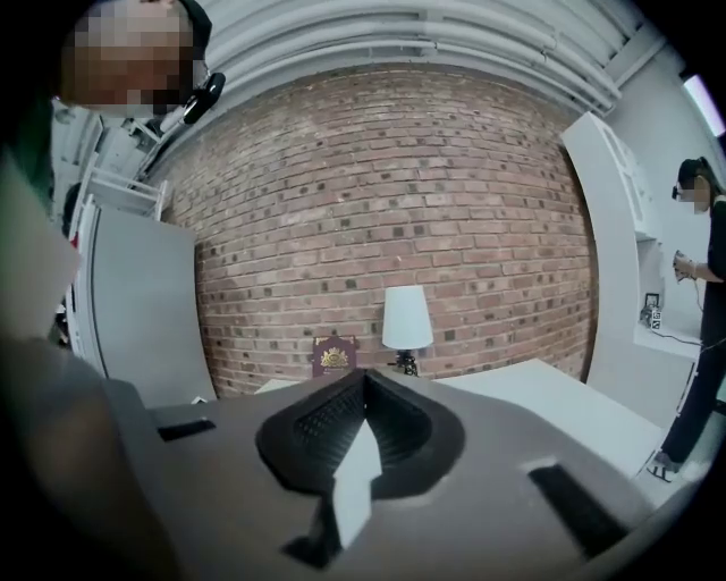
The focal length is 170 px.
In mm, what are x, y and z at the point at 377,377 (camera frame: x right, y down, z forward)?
(8, 55, 95)

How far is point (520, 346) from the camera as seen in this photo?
1.853 feet

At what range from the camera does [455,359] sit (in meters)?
0.597

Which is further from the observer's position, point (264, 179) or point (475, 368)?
point (264, 179)

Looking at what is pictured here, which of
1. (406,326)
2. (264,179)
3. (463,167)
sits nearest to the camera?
(406,326)

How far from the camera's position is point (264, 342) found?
26.76 inches

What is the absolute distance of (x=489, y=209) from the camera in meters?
0.571

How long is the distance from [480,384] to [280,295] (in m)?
0.857

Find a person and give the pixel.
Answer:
(710, 296)

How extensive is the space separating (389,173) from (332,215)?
0.935 ft

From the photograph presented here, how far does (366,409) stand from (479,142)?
3.342ft

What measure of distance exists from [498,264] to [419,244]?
1.103ft

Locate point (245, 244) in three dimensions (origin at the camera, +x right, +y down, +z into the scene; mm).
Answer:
(-544, -185, 681)

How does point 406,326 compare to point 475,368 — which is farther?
point 475,368

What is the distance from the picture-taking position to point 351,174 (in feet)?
2.055

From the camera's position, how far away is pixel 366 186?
0.622 meters

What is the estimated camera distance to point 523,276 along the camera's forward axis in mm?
560

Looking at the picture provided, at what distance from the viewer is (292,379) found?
66.7cm
